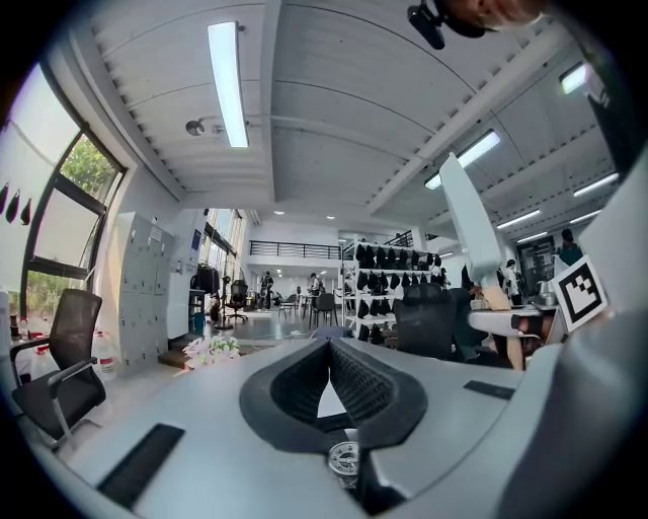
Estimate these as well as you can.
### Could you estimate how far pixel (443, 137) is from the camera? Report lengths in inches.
48.8

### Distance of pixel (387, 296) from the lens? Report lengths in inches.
92.3

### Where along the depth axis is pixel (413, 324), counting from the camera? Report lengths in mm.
1120

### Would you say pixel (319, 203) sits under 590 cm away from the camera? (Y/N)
Y

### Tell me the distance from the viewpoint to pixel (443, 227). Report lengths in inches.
144.3

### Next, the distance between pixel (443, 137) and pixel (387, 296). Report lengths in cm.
235.3

